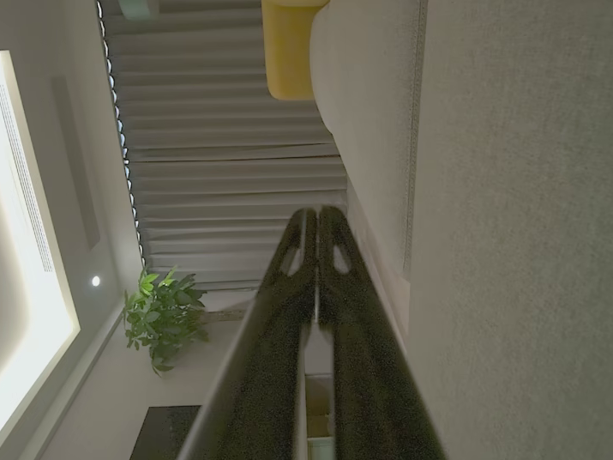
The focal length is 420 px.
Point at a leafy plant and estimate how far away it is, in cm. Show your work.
Pixel: (162, 312)
Opposite edges: (160, 280), (170, 369)
Size in pixels = sqrt((170 - 160)**2 + (369 - 280)**2) = 90 px
True size ~ 71.3 cm
Depth = focal length * true size / size in pixels = 420 * 71.3 / 90 = 332.7 cm
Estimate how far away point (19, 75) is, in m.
2.882
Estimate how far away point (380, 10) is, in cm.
63.0
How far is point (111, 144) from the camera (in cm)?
381.0
